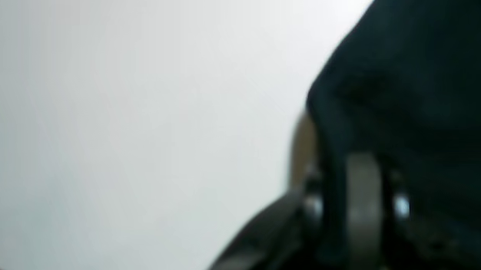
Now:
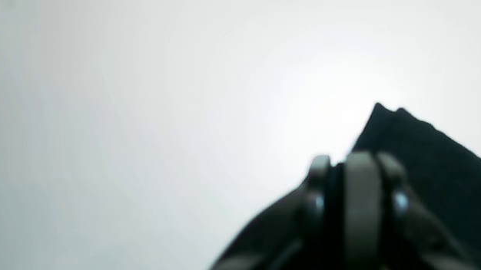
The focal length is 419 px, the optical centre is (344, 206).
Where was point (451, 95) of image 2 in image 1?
out of view
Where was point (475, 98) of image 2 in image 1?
out of view
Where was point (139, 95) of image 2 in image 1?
out of view
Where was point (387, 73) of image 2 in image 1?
out of view
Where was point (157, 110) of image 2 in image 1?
out of view
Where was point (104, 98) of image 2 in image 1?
out of view
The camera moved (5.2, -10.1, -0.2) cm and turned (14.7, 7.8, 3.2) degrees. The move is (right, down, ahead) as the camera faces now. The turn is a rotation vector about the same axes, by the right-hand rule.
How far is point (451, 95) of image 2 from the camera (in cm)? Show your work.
Match in image 1: out of view, so can't triangulate
Depth ~ 21.0 cm
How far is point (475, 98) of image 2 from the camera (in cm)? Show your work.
Match in image 1: out of view, so can't triangulate
Depth ~ 21.0 cm
